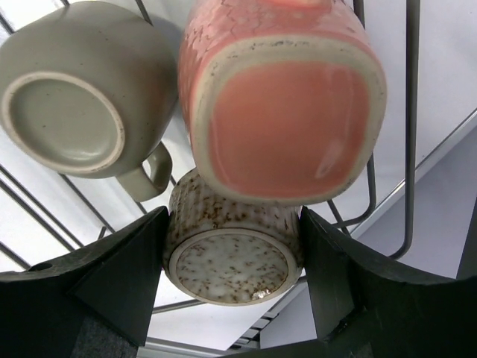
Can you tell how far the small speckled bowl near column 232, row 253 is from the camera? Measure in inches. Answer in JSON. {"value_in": 4.8}
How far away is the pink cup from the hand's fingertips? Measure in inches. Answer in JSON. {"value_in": 3.9}
